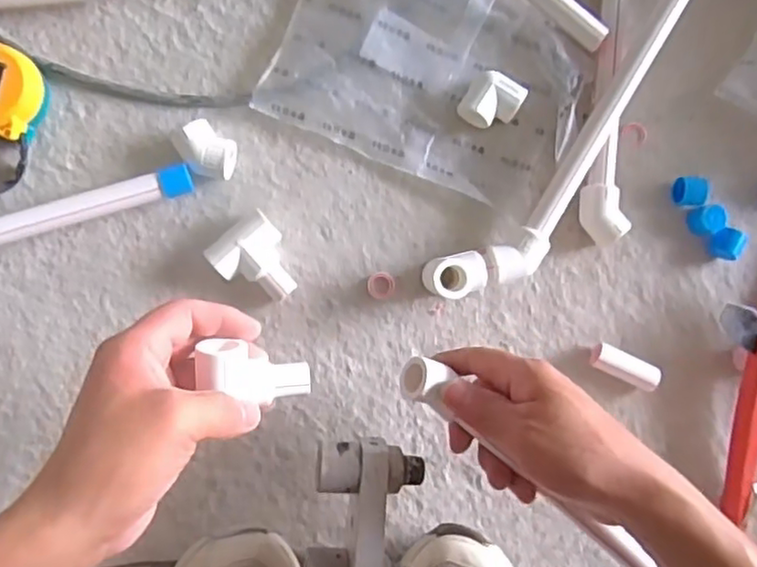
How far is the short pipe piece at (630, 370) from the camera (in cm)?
51.9
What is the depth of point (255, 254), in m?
0.478
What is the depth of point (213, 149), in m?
0.474
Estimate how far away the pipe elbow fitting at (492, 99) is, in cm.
50.8
